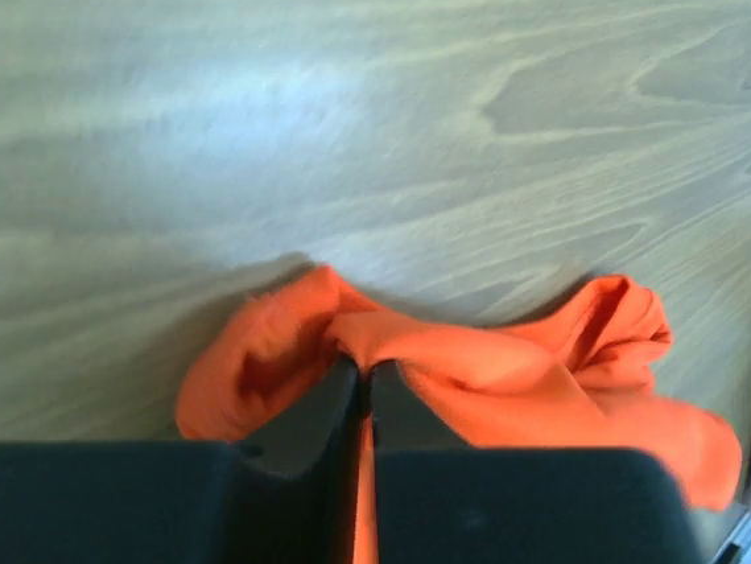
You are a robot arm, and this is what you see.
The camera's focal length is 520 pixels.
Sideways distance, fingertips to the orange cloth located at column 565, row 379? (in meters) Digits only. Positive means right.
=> 0.070
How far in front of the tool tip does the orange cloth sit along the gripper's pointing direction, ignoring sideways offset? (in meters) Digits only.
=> 0.012
